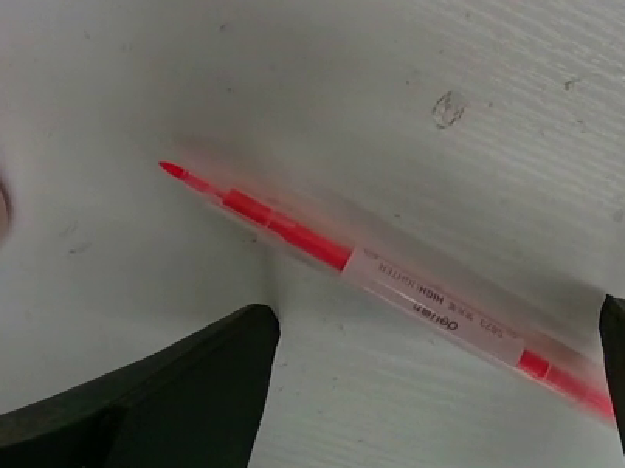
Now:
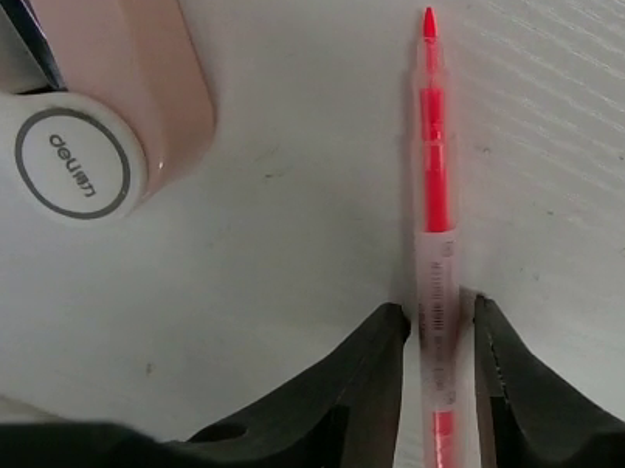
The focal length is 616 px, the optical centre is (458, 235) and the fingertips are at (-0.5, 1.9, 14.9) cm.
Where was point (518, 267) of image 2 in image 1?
[323, 317]
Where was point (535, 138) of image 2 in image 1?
[313, 204]
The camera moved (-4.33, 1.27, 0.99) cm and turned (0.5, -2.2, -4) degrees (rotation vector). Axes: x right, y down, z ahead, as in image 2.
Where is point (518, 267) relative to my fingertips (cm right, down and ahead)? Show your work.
Same point in image 1: (323, 317)
Lens distortion: small
With the camera's turn undone = (323, 317) rotated by (-0.5, 2.2, 4) degrees = (342, 313)
Parallax in x = 342 - 518 = -176 px
Pixels from centre = 342 - 458 = -116 px
Depth = (focal length · move right - pixels from centre · move ahead) / parallax = (616 · (-4.33) - (-116) · 0.99) / (-176) = (-2667.28 - (-114.84)) / (-176) = -2552.44 / (-176) = 14.5 cm
Right of the camera = (x - centre x) · depth / focal length = (518 - 458) · 14.5 / 616 = 1.4 cm
Down from the camera = (y - centre y) · depth / focal length = (267 - 235) · 14.5 / 616 = 0.8 cm
From the fingertips = (right, down, depth) - fingertips = (1.4, 0.8, 14.5) - (-0.5, 1.9, 14.9) = (1.9, -1.1, -0.4) cm
Between the fingers? maybe
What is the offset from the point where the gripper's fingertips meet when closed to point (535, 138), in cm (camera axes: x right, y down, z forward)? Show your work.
Same point in image 1: (313, 204)
Lens distortion: small
With the camera's turn undone = (313, 204) rotated by (-0.5, 2.2, 4) degrees = (340, 200)
Parallax in x = 340 - 535 = -195 px
Pixels from centre = 340 - 458 = -118 px
Depth = (focal length · move right - pixels from centre · move ahead) / parallax = (616 · (-4.33) - (-118) · 0.99) / (-195) = (-2667.28 - (-116.82)) / (-195) = -2550.46 / (-195) = 13.1 cm
Right of the camera = (x - centre x) · depth / focal length = (535 - 458) · 13.1 / 616 = 1.6 cm
Down from the camera = (y - centre y) · depth / focal length = (138 - 235) · 13.1 / 616 = -2.1 cm
From the fingertips = (right, down, depth) - fingertips = (1.6, -2.1, 13.1) - (-0.5, 1.9, 14.9) = (2.1, -4.0, -1.8) cm
Between the fingers? no
